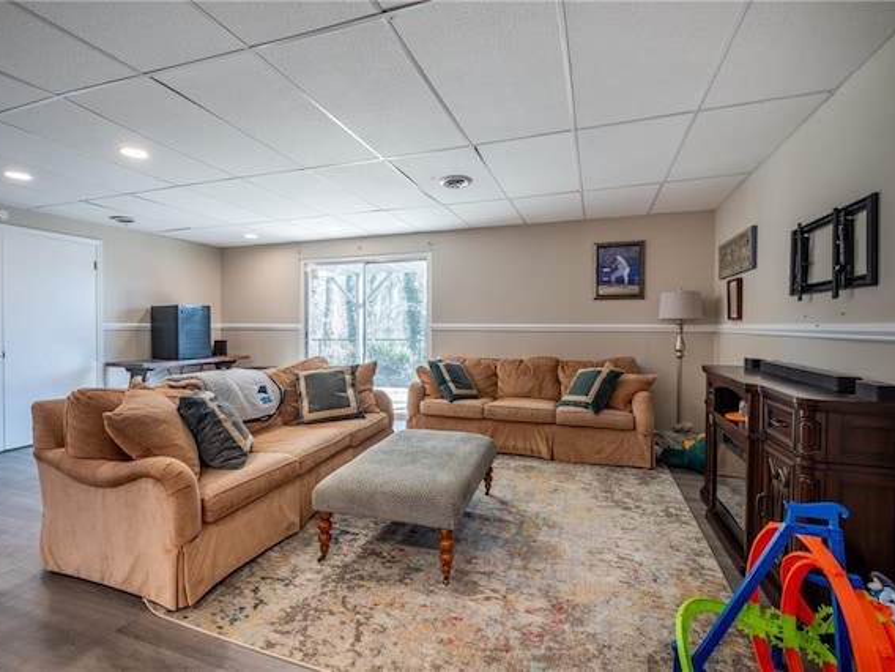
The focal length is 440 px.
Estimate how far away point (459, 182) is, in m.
3.459
